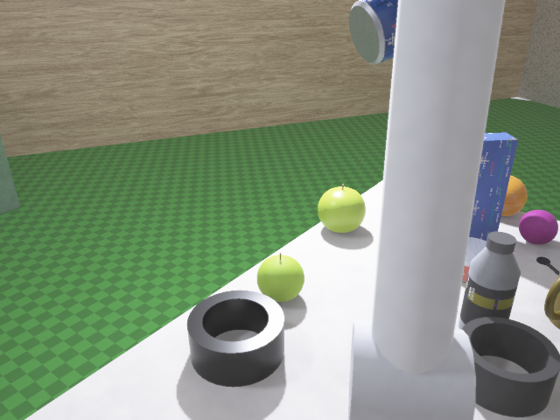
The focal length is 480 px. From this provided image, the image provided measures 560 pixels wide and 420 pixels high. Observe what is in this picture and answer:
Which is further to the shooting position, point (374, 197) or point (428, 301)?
point (374, 197)

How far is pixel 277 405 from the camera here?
1.619 feet

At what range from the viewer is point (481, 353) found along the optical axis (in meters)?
0.554

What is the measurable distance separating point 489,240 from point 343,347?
8.24 inches

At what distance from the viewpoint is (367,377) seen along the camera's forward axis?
334mm

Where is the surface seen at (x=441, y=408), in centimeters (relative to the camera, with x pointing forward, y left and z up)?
(32.7, -11.1, -13.6)

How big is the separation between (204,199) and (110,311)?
97.5 cm

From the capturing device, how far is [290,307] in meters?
0.639

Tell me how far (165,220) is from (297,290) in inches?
72.31

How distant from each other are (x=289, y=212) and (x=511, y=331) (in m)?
1.918

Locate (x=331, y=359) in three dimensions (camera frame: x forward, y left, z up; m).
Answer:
(0.553, -0.059, -0.173)

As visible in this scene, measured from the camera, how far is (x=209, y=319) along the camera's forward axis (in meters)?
0.567

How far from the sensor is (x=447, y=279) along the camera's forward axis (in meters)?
0.308

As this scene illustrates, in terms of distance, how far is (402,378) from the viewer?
1.088 ft

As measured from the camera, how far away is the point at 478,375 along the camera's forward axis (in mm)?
482

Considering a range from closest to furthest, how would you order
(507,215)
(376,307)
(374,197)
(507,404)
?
1. (376,307)
2. (507,404)
3. (507,215)
4. (374,197)

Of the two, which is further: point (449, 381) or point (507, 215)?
point (507, 215)
